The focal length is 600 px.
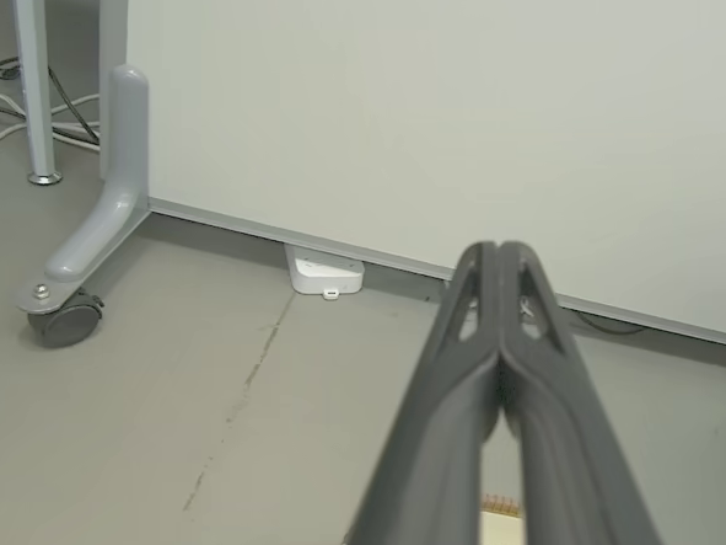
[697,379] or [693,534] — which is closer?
[693,534]

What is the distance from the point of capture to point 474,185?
73.0cm

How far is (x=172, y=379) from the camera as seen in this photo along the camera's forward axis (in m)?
0.715

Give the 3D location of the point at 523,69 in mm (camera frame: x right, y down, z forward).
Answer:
(172, -224, 631)

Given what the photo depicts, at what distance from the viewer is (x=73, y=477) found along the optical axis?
617 mm

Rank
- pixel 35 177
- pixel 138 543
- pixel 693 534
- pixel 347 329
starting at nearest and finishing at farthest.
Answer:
pixel 138 543 < pixel 693 534 < pixel 347 329 < pixel 35 177

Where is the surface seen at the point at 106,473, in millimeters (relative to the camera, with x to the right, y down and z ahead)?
(-223, 177, 623)

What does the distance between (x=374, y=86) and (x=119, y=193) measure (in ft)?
1.093

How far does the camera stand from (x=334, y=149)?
2.415 feet

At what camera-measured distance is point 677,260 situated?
2.437 ft

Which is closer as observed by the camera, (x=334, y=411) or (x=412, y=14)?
(x=412, y=14)

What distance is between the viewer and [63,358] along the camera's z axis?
719mm

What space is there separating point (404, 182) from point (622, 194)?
27.1 centimetres

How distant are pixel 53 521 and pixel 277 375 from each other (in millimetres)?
237

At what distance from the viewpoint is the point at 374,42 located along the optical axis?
64.8 cm

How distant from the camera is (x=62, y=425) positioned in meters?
0.656

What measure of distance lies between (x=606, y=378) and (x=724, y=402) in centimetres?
19.0

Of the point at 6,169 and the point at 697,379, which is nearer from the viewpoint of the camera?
the point at 697,379

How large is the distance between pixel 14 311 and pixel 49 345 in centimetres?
7.0

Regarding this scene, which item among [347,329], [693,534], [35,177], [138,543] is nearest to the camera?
[138,543]

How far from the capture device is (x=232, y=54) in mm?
690

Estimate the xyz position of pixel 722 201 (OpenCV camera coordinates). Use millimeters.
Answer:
(445, -87, 678)

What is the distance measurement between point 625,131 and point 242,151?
1.491 feet
